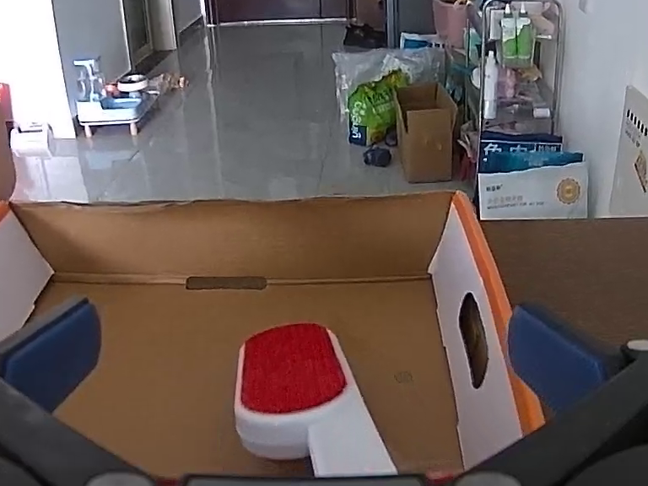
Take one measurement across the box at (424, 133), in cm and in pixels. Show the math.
Actual size: about 19.4 cm
Edge pixels: (397, 134), (453, 132)
Apparent size = sqrt((453 - 397)^2 + (134 - 132)^2) = 56 px
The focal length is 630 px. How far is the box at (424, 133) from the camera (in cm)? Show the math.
Distance from the camera = focal length * actual size / apparent size = 630 * 19.4 / 56 = 218.2 cm
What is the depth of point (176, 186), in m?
2.34
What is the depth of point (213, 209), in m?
0.42
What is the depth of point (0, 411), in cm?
6.7
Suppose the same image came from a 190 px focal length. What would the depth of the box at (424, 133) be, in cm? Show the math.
Distance from the camera = focal length * actual size / apparent size = 190 * 19.4 / 56 = 65.8 cm
